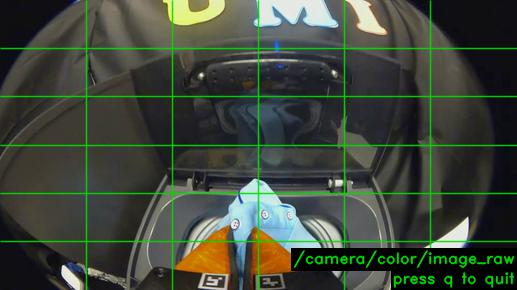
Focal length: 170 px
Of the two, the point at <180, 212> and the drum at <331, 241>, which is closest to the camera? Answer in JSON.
{"value": "drum at <331, 241>"}
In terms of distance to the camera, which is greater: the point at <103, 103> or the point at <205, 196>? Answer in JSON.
{"value": "point at <205, 196>"}
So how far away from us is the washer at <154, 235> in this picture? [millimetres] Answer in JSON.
{"value_mm": 194}
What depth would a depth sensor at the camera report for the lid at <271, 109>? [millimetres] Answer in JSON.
{"value_mm": 212}
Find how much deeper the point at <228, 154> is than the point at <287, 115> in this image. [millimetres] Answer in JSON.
{"value_mm": 46}
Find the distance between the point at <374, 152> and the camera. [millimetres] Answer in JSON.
{"value_mm": 228}
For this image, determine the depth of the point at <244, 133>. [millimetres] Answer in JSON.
{"value_mm": 236}
